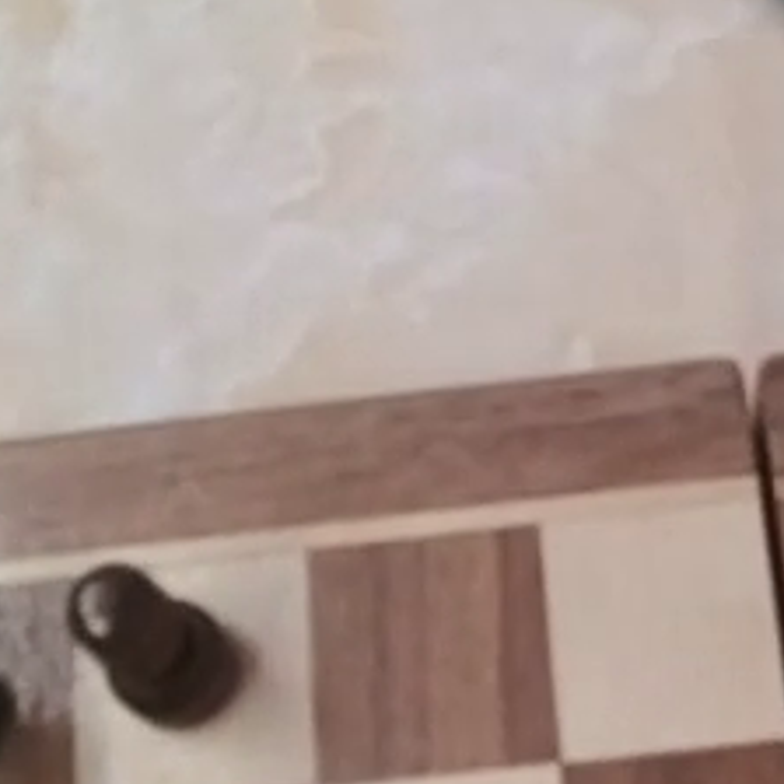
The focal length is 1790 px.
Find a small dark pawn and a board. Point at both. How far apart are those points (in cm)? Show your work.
Small dark pawn: pixel (173, 666), depth: about 20.5 cm
Board: pixel (502, 778), depth: about 21.0 cm
Gap in the image plane: about 4.0 cm
Depth gap = 21.0 - 20.5 = 0.5 cm
Distance = sqrt(gap in the image plane^2 + depth gap^2) = sqrt(4.0^2 + 0.5^2) = 4.0 cm
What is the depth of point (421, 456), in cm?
22.5
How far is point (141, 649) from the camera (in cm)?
19.5
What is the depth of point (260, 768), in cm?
21.2
